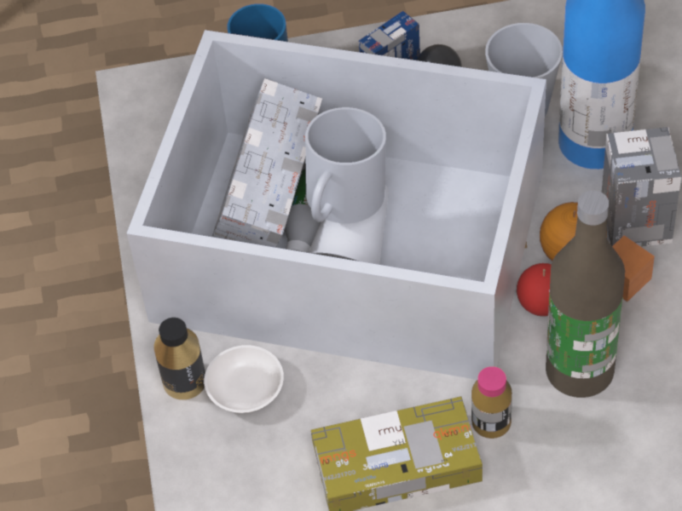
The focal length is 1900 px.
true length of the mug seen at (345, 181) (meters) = 0.13
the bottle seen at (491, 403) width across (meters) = 0.04
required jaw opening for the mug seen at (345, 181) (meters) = 0.09
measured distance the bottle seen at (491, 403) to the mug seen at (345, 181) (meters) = 0.29
